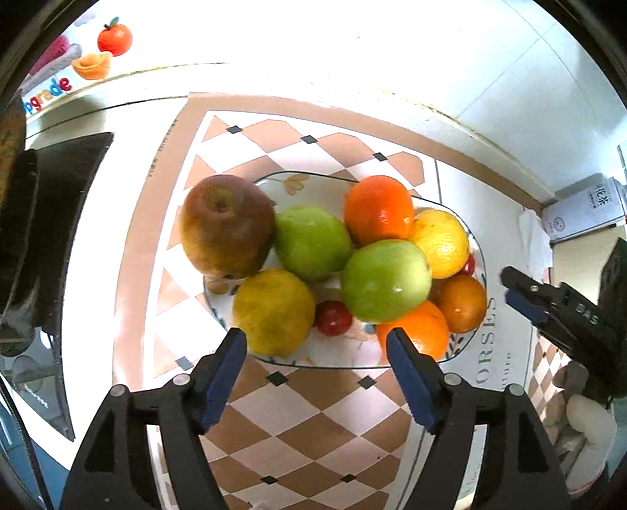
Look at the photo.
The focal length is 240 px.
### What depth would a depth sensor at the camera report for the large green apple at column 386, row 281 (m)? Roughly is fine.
0.13

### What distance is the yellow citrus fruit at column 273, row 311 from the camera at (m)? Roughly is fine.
0.14

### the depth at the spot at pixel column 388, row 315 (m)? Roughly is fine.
0.14

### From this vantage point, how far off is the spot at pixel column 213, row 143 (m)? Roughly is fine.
0.21

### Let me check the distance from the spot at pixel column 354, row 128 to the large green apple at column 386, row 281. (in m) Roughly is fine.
0.21

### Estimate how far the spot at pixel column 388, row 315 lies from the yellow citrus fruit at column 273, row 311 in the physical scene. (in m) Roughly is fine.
0.07

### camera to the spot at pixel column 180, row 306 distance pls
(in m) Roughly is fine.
0.18

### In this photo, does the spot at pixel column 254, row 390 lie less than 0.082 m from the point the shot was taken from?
no

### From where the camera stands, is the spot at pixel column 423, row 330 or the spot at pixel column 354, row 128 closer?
spot at pixel column 423, row 330

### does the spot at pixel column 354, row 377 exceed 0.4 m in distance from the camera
no

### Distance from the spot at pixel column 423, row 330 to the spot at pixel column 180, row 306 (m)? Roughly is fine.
0.20

